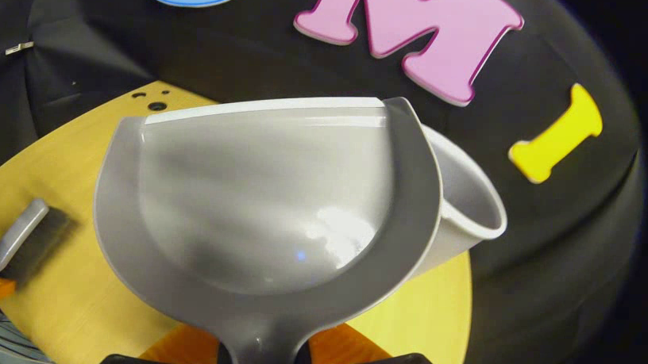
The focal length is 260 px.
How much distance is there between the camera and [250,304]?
0.398ft

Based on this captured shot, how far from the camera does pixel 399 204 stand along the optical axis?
0.518 ft

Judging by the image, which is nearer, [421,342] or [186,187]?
[186,187]

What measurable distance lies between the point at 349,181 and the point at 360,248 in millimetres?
49

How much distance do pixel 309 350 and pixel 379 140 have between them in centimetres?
14.9

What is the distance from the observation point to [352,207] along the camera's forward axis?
162 millimetres

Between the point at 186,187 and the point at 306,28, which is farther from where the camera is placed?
the point at 306,28

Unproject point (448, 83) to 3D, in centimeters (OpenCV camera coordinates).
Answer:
(24.7, -20.7, 41.0)

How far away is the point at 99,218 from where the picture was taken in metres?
0.100

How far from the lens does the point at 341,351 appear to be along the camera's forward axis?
84mm

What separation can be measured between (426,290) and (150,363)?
475 millimetres

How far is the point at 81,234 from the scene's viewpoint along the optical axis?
0.218 meters

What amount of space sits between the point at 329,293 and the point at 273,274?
0.117 ft

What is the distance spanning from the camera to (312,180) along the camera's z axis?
16.3 cm

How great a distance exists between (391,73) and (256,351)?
1.643 feet

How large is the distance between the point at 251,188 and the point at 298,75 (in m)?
0.426

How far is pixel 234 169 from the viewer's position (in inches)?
6.19

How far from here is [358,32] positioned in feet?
1.265

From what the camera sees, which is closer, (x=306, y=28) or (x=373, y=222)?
(x=373, y=222)

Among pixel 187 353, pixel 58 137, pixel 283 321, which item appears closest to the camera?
pixel 187 353

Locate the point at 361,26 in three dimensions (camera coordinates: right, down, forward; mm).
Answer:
(88, -313, 377)

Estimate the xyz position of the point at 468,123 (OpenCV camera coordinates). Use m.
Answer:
(0.310, -0.137, 0.461)

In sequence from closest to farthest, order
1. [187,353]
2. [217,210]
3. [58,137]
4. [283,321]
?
[187,353] → [283,321] → [217,210] → [58,137]
